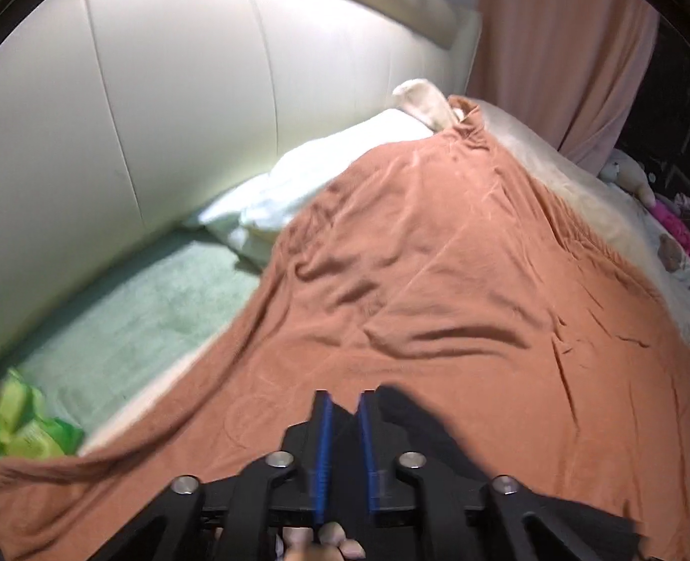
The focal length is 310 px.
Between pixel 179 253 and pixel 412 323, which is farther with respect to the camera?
pixel 179 253

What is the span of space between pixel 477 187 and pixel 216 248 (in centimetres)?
39.0

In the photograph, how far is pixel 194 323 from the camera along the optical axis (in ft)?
0.971

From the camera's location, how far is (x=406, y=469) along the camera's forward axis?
0.068 m

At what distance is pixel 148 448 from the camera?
175mm

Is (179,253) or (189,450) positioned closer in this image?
(189,450)

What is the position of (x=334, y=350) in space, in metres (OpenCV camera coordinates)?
(-0.010, 0.066, 0.286)

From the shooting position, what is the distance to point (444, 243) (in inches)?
12.98

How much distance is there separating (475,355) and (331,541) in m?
0.249

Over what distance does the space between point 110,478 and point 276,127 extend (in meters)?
0.434

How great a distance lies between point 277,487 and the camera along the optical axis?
0.213 ft

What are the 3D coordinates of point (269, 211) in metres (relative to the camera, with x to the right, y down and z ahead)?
(-0.082, -0.076, 0.326)

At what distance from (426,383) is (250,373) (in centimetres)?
16.6

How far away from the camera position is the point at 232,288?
13.42 inches

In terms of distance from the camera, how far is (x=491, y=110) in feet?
2.780

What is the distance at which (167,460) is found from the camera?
0.179 metres

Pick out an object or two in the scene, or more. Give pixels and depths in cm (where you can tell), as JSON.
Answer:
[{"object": "green sheet", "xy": [129, 322], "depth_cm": 27.2}, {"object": "cream padded headboard", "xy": [139, 97], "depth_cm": 21.1}, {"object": "green packet", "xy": [20, 423]}, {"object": "garment", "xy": [419, 423]}, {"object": "white pillow", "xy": [315, 183], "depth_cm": 32.8}, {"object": "orange blanket", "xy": [440, 298], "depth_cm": 31.2}]

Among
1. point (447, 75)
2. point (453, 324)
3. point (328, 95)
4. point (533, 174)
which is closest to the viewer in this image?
point (453, 324)
